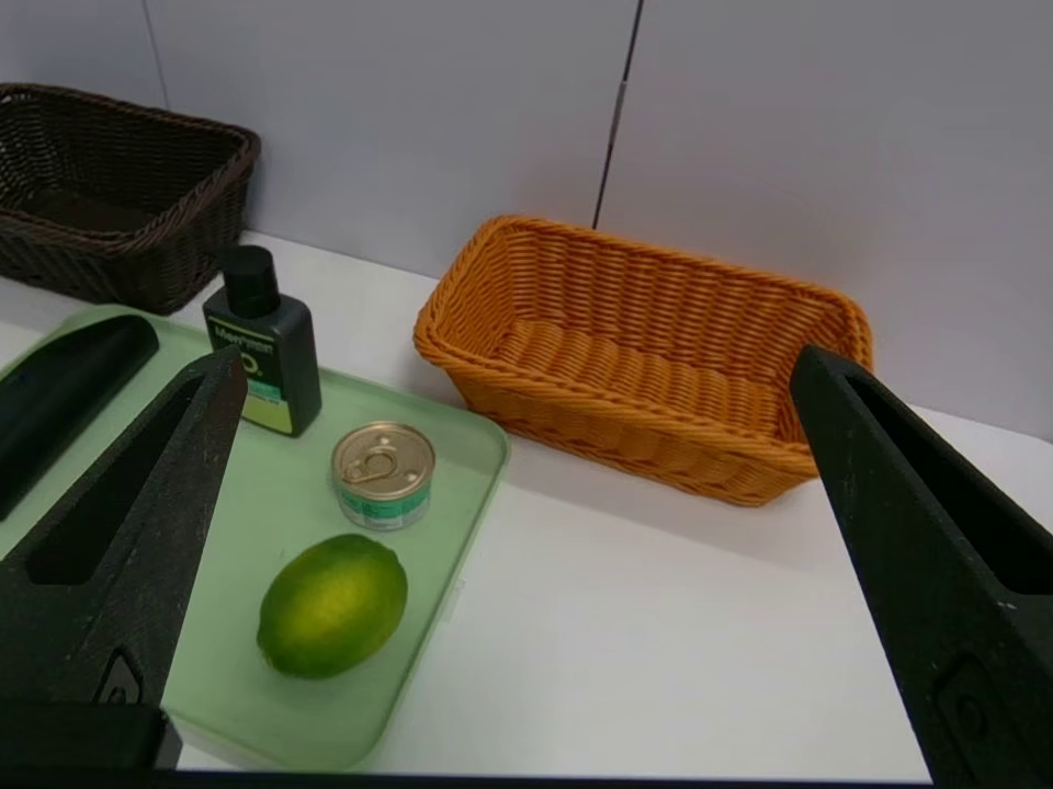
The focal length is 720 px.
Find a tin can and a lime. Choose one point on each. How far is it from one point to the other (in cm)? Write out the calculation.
Tin can: pixel (383, 456), depth ≈ 45.6 cm
Lime: pixel (333, 601), depth ≈ 35.2 cm
Gap across the image ≈ 6.6 cm
Depth gap = 45.6 - 35.2 = 10.4 cm
Straight-line distance = √(gap across the image² + depth gap²) = √(6.6² + 10.4²) = 12.3 cm
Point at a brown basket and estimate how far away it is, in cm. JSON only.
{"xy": [76, 187], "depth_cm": 71.8}
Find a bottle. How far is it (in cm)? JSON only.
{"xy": [256, 316], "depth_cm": 43.3}
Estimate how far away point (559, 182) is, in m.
0.560
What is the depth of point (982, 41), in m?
0.408
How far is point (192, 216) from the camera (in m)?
0.544
